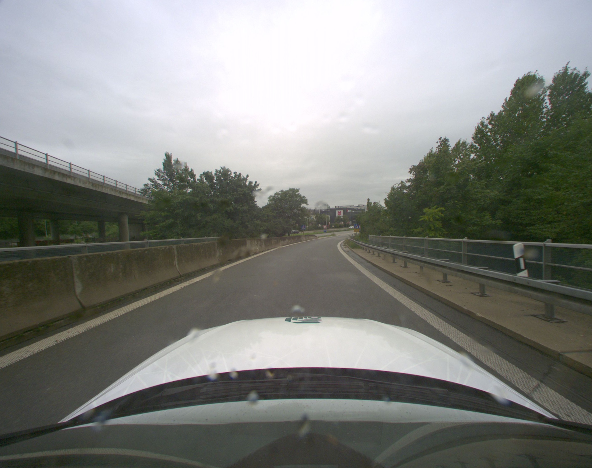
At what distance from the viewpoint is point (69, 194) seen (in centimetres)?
2276

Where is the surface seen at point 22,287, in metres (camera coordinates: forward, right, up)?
(3.26, -4.08, -0.79)

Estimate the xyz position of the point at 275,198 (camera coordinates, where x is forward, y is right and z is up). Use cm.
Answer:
(4110, -455, 637)

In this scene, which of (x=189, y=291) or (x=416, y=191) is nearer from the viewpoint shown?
(x=189, y=291)

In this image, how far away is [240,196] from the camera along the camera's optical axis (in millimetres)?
17734

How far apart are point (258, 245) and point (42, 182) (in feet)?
60.1

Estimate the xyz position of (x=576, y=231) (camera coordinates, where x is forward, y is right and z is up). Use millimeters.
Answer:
(9802, 12220, 51)

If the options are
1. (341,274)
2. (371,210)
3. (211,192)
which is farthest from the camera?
(371,210)

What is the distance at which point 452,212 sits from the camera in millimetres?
13790

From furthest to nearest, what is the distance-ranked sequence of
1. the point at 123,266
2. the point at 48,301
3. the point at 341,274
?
the point at 341,274
the point at 123,266
the point at 48,301

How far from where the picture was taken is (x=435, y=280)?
20.5 feet

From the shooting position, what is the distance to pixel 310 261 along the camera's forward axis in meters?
11.5

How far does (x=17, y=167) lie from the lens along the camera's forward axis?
14.1m

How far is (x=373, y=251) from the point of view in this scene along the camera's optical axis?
1417 centimetres

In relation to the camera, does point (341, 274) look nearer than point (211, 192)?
Yes

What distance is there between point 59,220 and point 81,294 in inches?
2657

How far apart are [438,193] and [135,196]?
34422 mm

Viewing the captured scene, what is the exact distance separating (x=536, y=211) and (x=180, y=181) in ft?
72.6

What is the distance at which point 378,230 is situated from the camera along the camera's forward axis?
21825mm

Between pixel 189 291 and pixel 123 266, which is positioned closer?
pixel 123 266

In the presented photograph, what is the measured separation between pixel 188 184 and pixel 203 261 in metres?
9.70

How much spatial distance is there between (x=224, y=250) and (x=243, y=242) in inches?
112

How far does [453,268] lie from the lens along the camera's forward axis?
535 centimetres
